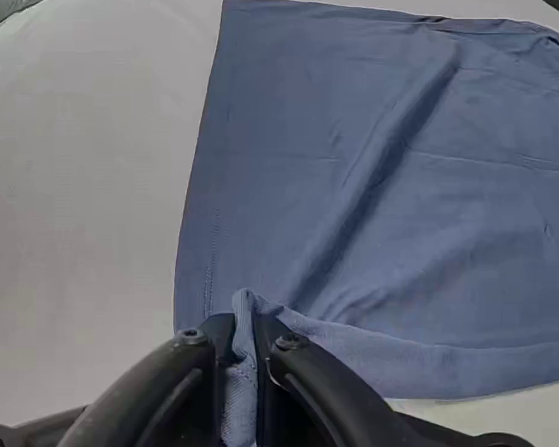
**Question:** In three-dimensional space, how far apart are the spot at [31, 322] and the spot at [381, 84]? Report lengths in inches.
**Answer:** 12.2 inches

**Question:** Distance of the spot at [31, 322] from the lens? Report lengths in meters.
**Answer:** 0.143 meters

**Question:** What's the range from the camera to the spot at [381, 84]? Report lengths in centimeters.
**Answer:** 28.0 centimeters

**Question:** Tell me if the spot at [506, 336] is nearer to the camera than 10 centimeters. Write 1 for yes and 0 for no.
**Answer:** 0

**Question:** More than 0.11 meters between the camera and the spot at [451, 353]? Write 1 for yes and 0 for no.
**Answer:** 1

